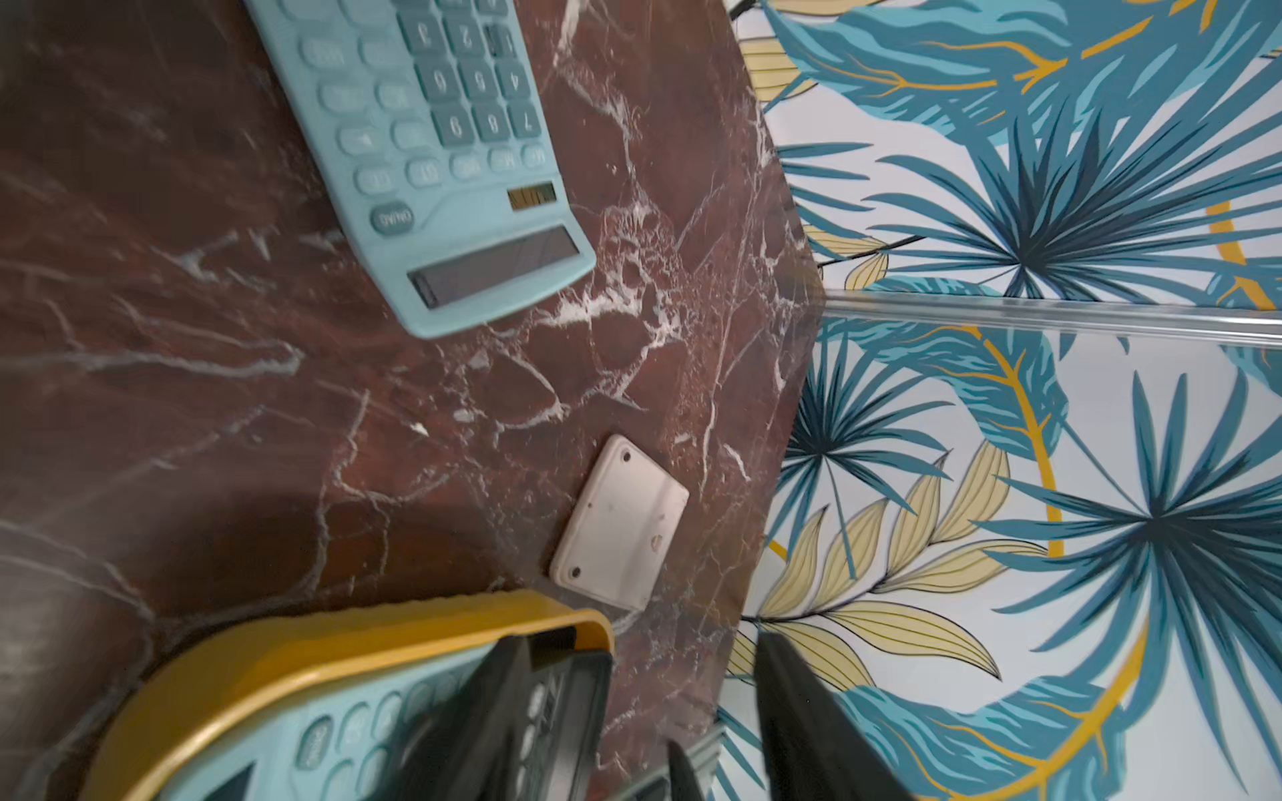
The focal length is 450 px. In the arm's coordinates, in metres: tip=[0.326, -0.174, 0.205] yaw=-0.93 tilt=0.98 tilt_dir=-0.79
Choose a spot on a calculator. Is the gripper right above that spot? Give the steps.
Calculator: pixel (407, 81)
Where the gripper would land: (281, 435)
Error right in the image ≈ 0.073 m
Error up in the image ≈ 0.134 m
Image right, in the arm's axes = (cos(yaw), sin(yaw)) = (cos(-0.93), sin(-0.93)) = (0.598, -0.802)
Image up, in the arm's axes = (-sin(yaw), cos(yaw)) = (0.802, 0.598)
Move = error right × image right + error up × image up = 0.073 × (0.598, -0.802) + 0.134 × (0.802, 0.598) = (0.151, 0.022) m
Target = tip + move = (0.326, -0.174) + (0.151, 0.022) = (0.477, -0.152) m
Distance to move = √(0.151² + 0.022²) = 0.153 m
Lined up (within 0.02 m)? 0.153 ≥ 0.02, so no
